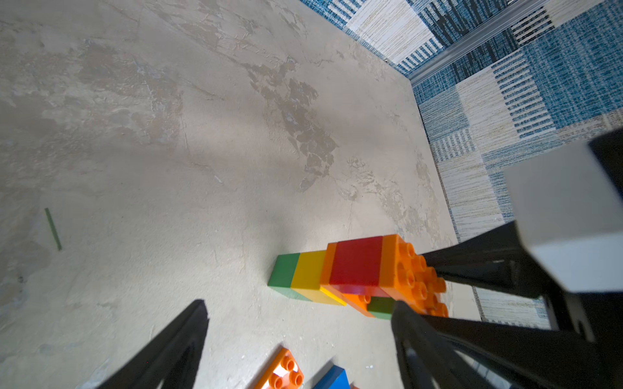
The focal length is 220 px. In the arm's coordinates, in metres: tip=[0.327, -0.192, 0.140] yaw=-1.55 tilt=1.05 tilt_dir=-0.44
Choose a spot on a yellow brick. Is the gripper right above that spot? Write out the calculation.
Yellow brick: at (306, 280)
Going straight down, the gripper lands at: (211, 303)
Gap right in the picture ≈ 0.055 m
Gap up in the picture ≈ 0.016 m
Picture right, in the arm's axes = (cos(yaw), sin(yaw)) = (cos(-1.55), sin(-1.55)) = (0.021, -1.000)
Picture up, in the arm's axes = (-sin(yaw), cos(yaw)) = (1.000, 0.021)
Move = gap right * picture right + gap up * picture up = 0.055 * (0.021, -1.000) + 0.016 * (1.000, 0.021) = (0.017, -0.055) m
Target = tip + move = (0.327, -0.192) + (0.017, -0.055) = (0.344, -0.247) m
Distance to move = sqrt(0.017^2 + (-0.055)^2) = 0.058 m
Lined up (within 0.02 m)? 0.058 >= 0.02, so no
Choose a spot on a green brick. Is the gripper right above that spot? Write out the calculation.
Green brick: at (286, 262)
Going straight down, the gripper lands at: (211, 303)
Gap right in the picture ≈ 0.059 m
Gap up in the picture ≈ 0.032 m
Picture right, in the arm's axes = (cos(yaw), sin(yaw)) = (cos(-1.55), sin(-1.55)) = (0.021, -1.000)
Picture up, in the arm's axes = (-sin(yaw), cos(yaw)) = (1.000, 0.021)
Move = gap right * picture right + gap up * picture up = 0.059 * (0.021, -1.000) + 0.032 * (1.000, 0.021) = (0.033, -0.058) m
Target = tip + move = (0.327, -0.192) + (0.033, -0.058) = (0.360, -0.250) m
Distance to move = sqrt(0.033^2 + (-0.058)^2) = 0.067 m
Lined up (within 0.02 m)? 0.067 >= 0.02, so no
